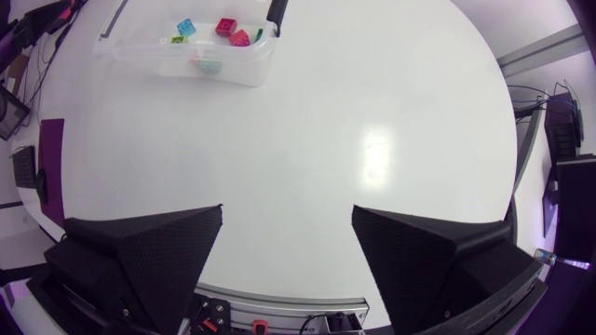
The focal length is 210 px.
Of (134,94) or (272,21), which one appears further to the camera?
(134,94)

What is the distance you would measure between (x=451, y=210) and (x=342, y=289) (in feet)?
0.982

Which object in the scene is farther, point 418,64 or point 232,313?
point 418,64

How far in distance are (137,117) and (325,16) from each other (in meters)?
0.444

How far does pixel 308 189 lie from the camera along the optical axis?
1.180 ft

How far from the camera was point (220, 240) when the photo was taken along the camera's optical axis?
1.164 ft

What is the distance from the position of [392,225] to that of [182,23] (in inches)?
18.86

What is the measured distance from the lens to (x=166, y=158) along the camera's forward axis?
0.354 meters

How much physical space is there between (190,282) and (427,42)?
579mm

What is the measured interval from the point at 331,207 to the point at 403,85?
11.07 inches

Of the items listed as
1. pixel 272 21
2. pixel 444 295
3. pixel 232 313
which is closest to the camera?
pixel 444 295

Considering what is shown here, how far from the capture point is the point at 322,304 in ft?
1.109

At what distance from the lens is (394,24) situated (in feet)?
1.211

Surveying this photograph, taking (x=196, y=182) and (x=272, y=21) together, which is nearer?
(x=272, y=21)

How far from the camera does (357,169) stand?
362mm

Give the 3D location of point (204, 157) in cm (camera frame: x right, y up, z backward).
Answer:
(-15.1, -0.2, -35.6)

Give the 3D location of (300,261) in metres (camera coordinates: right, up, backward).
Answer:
(0.020, -0.195, -0.358)

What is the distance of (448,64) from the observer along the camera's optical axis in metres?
0.372

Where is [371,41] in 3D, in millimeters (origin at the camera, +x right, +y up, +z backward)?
(168, 238, -366)

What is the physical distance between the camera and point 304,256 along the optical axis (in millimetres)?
358

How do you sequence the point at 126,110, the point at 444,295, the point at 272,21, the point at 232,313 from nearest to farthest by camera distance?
1. the point at 444,295
2. the point at 272,21
3. the point at 232,313
4. the point at 126,110

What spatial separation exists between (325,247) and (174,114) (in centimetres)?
37.6

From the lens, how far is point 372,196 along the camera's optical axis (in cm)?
36.2
